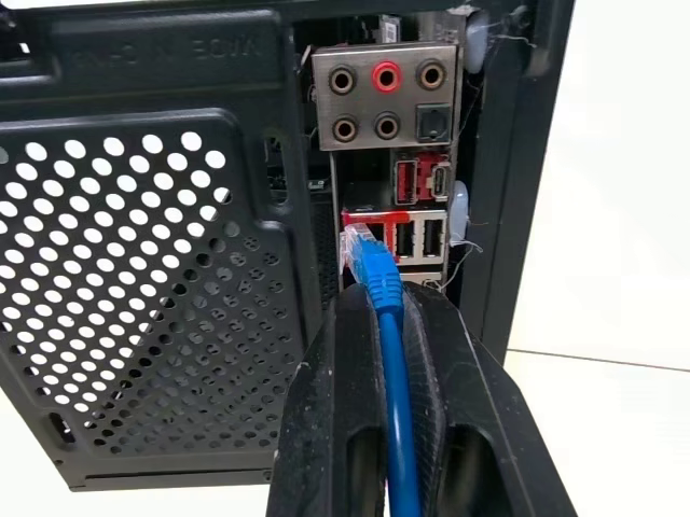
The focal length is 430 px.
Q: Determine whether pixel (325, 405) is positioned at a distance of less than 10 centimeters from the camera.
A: yes
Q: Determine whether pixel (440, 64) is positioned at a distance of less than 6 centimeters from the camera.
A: no
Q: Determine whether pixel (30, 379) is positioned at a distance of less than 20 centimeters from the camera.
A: yes
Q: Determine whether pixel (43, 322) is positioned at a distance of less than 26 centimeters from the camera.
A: yes
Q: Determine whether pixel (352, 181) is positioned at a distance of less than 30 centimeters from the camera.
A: yes
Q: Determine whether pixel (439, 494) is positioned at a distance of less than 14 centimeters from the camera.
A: yes
